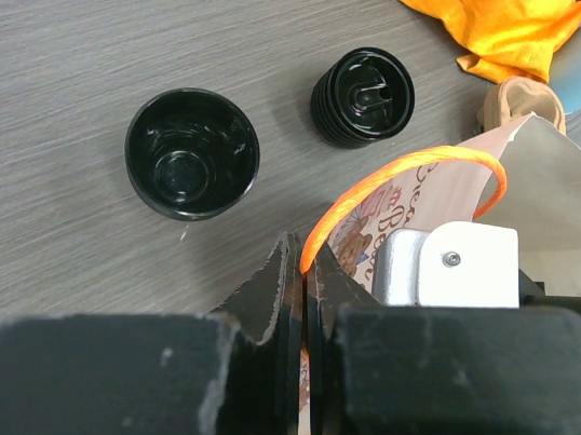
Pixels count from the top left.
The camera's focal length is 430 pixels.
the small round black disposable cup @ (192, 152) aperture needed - 88mm
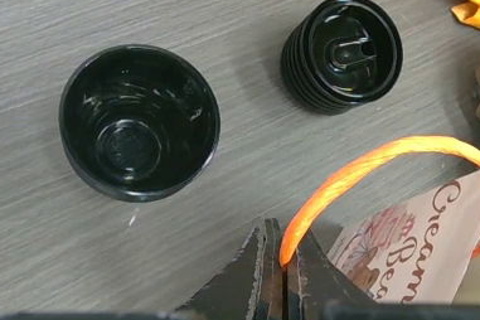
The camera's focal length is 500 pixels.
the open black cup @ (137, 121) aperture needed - 89mm
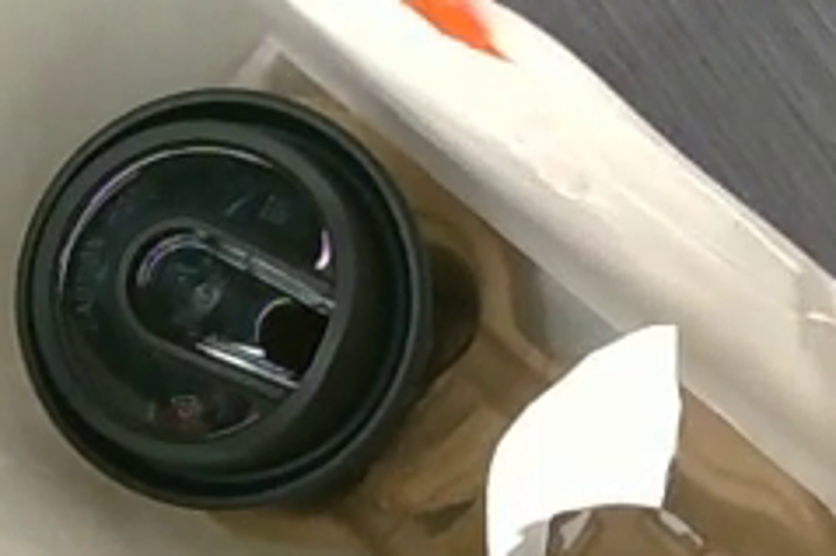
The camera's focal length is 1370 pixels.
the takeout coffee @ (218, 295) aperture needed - 85mm
